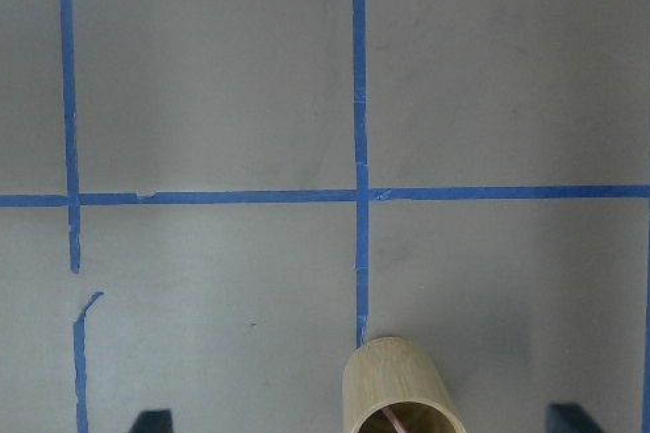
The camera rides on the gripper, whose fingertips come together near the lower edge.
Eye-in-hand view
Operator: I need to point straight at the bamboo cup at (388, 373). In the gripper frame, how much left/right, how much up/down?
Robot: Go 43 mm right and 96 mm down.
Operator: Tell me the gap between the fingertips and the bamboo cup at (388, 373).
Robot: About 285 mm straight-line.
